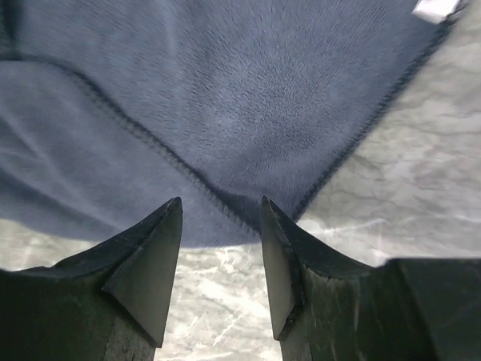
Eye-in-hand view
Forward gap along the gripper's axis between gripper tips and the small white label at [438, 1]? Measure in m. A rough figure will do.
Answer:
Still 0.05 meters.
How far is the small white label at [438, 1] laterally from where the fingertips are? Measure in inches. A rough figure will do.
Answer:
About 3 inches right, I think.
